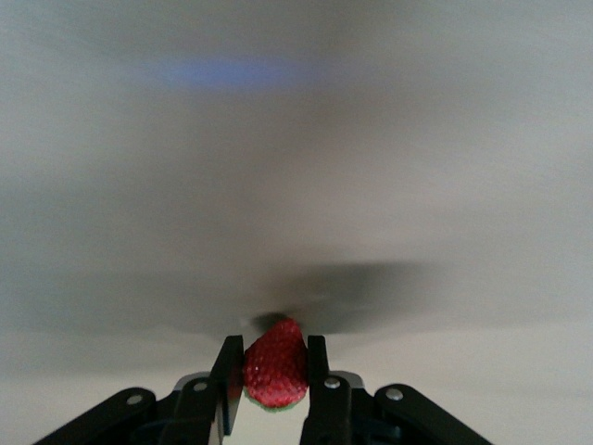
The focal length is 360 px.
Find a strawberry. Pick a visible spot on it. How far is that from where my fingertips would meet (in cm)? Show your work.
Where the fingertips would meet: at (275, 354), depth ≈ 16.4 cm
Strawberry: at (275, 363), depth ≈ 14.4 cm
Forward = object depth - fingertip depth = 14.4 - 16.4 = -2.0 cm
Right of the fingertips ≈ 0.1 cm
Down from the fingertips ≈ -0.4 cm
Total distance = √(forward² + right² + down²) = √((-2.0)² + 0.1² + (-0.4)²) = 2.0 cm
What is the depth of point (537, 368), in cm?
17.2
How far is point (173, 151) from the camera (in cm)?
11.5
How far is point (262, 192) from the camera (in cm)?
12.3
